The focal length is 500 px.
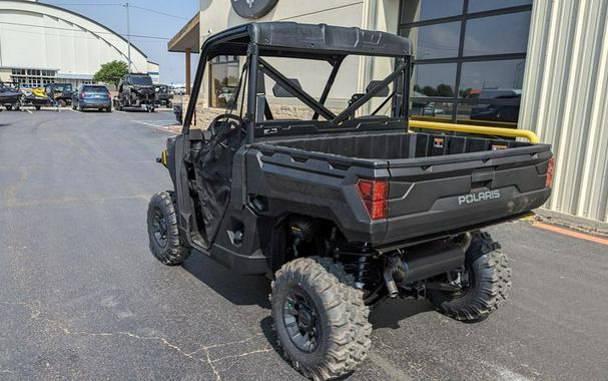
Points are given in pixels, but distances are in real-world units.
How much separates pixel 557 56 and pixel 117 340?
644 cm

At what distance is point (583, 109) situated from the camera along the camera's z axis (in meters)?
6.50

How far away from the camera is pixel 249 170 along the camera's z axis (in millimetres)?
3314

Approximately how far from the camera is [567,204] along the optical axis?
6.84 meters

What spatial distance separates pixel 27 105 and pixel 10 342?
120 ft

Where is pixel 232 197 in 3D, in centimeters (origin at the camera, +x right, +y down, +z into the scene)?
(-50, 5, 348)

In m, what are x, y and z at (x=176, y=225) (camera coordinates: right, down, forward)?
(-1.20, 0.33, 4.69)

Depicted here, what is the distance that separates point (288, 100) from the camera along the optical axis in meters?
4.00

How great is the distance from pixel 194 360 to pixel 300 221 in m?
1.15

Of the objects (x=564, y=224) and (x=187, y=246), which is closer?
(x=187, y=246)

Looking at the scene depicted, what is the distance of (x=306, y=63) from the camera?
13.8 feet

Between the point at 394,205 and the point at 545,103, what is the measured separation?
5380 mm

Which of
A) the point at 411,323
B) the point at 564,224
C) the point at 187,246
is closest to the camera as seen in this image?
the point at 411,323

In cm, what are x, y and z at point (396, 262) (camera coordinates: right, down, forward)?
(57, 45, 309)

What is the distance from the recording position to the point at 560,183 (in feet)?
22.6

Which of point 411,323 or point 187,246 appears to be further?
point 187,246

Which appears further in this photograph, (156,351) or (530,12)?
(530,12)

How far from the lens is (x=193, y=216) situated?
4363 mm

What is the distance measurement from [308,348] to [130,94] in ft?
106

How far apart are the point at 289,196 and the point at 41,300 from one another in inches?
99.3

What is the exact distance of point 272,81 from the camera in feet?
11.6

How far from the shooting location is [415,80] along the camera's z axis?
10.0 m

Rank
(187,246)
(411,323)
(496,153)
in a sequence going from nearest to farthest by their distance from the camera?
(496,153) < (411,323) < (187,246)
